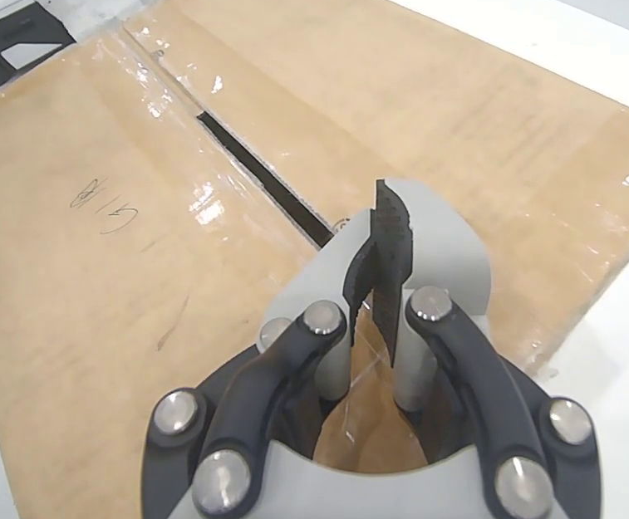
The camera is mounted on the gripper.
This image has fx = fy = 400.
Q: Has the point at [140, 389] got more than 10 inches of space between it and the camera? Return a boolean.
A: False
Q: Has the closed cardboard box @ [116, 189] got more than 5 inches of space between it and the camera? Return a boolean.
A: True
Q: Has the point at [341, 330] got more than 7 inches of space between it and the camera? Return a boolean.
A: False
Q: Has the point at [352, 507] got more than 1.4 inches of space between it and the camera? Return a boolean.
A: True
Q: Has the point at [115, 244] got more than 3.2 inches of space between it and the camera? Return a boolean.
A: True
